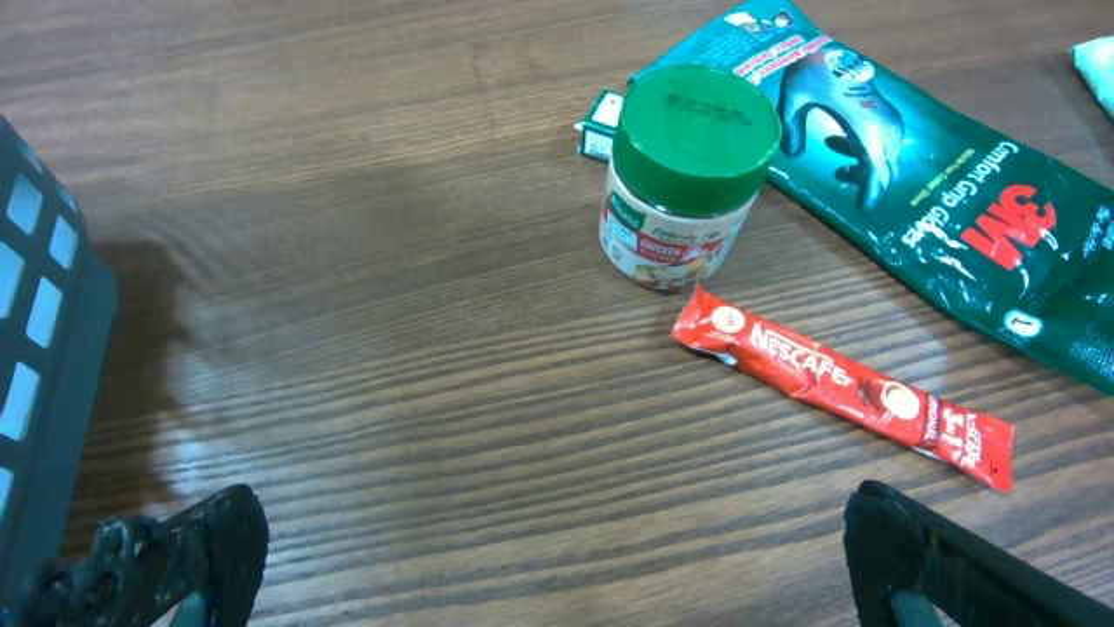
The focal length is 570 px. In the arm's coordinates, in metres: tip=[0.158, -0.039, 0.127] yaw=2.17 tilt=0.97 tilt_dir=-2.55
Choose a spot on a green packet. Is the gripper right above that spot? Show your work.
Green packet: pixel (965, 209)
Going straight down, the gripper lands at: (548, 580)
Offset right in the image ≈ 0.218 m
Offset up in the image ≈ 0.179 m
Image right, in the arm's axes = (cos(yaw), sin(yaw)) = (cos(2.17), sin(2.17)) = (-0.564, 0.826)
Image up, in the arm's axes = (-sin(yaw), cos(yaw)) = (-0.826, -0.564)
Move = offset right × image right + offset up × image up = 0.218 × (-0.564, 0.826) + 0.179 × (-0.826, -0.564) = (-0.271, 0.079) m
New position = tip + move = (0.158, -0.039) + (-0.271, 0.079) = (-0.113, 0.040) m
Length of the move = √((-0.271)² + 0.079²) = 0.282 m
Lined up (within 0.02 m)? 0.282 ≥ 0.02, so no
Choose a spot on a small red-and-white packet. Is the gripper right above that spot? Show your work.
Small red-and-white packet: pixel (961, 436)
Going straight down, the gripper lands at: (548, 580)
Offset right in the image ≈ 0.178 m
Offset up in the image ≈ 0.057 m
Image right, in the arm's axes = (cos(yaw), sin(yaw)) = (cos(2.17), sin(2.17)) = (-0.564, 0.826)
Image up, in the arm's axes = (-sin(yaw), cos(yaw)) = (-0.826, -0.564)
Move = offset right × image right + offset up × image up = 0.178 × (-0.564, 0.826) + 0.057 × (-0.826, -0.564) = (-0.147, 0.115) m
New position = tip + move = (0.158, -0.039) + (-0.147, 0.115) = (0.011, 0.076) m
Length of the move = √((-0.147)² + 0.115²) = 0.187 m
Lined up (within 0.02 m)? 0.187 ≥ 0.02, so no
